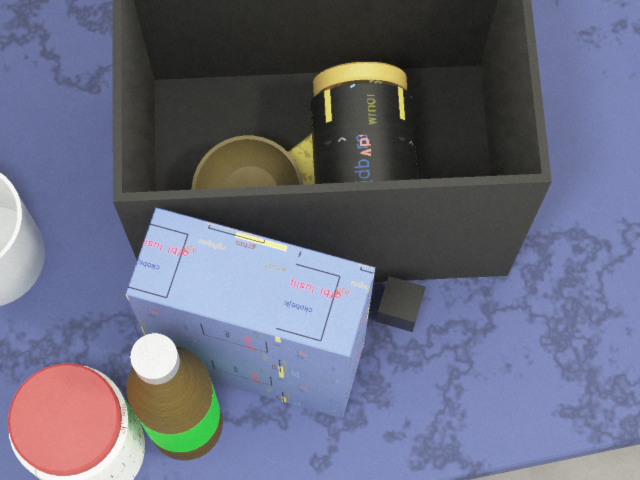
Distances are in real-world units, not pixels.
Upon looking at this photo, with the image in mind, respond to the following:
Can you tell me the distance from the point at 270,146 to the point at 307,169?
0.128ft

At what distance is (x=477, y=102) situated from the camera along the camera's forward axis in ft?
3.865

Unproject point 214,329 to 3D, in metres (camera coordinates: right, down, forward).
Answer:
(-0.073, 0.062, 0.926)

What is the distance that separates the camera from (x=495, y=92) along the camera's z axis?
1111 mm

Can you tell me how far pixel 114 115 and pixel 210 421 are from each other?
241 millimetres

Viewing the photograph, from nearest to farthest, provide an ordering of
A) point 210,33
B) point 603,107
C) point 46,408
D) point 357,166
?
point 46,408 → point 357,166 → point 210,33 → point 603,107

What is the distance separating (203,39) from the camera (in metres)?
1.115

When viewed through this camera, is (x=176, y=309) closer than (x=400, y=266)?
Yes

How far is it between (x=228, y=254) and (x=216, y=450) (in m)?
0.234

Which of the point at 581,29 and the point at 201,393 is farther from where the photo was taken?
the point at 581,29

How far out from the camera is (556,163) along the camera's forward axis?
116.3cm

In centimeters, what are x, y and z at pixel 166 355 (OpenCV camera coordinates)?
(-9.9, 7.5, 87.1)

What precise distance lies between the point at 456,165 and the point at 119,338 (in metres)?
0.322

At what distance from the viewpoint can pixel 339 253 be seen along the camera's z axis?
1.050 m

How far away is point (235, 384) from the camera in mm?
1085

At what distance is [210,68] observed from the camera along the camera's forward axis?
1168 millimetres

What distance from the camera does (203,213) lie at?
0.947 metres
